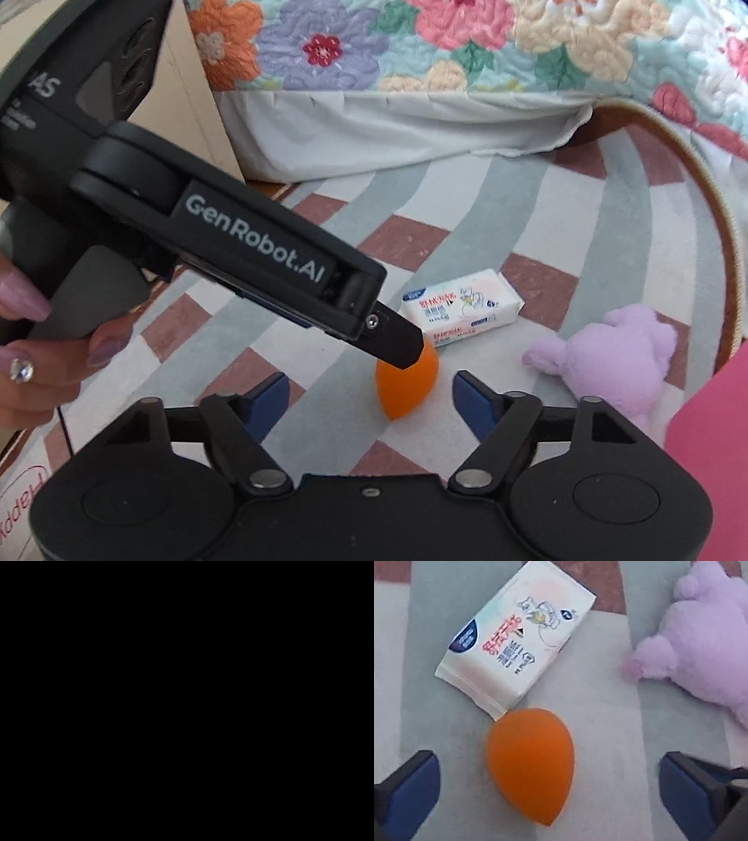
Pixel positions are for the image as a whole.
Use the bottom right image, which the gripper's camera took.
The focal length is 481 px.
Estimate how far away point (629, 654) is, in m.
0.282
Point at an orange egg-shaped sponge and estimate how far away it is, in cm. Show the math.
Pixel: (533, 772)
Endpoints: (529, 708), (529, 820)
Apparent span = 820 - 708 = 112 px
True span ≈ 5.0 cm
Depth = focal length * true span / apparent span = 481 * 5.0 / 112 = 21.5 cm
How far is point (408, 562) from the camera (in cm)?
25.0
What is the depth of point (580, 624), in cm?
27.6
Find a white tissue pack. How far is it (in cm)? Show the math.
Pixel: (514, 644)
Endpoints: (480, 609), (552, 663)
Apparent span = sqrt((552 - 480)^2 + (663 - 609)^2) = 90 px
True span ≈ 4.4 cm
Depth = focal length * true span / apparent span = 481 * 4.4 / 90 = 23.5 cm
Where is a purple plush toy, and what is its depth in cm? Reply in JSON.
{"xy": [712, 644], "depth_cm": 26.4}
